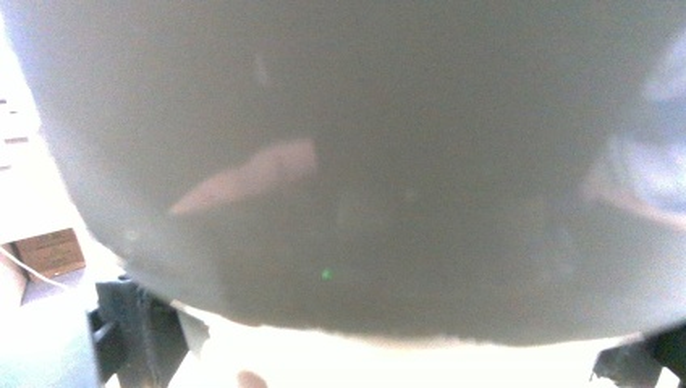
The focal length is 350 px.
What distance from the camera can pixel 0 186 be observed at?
1178mm

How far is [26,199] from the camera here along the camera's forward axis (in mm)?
1229

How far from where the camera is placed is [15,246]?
1.41 m

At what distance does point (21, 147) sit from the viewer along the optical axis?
1.19 m

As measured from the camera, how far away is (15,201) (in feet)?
3.98

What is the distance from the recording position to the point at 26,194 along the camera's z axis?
48.25 inches

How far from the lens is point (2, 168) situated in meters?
1.17
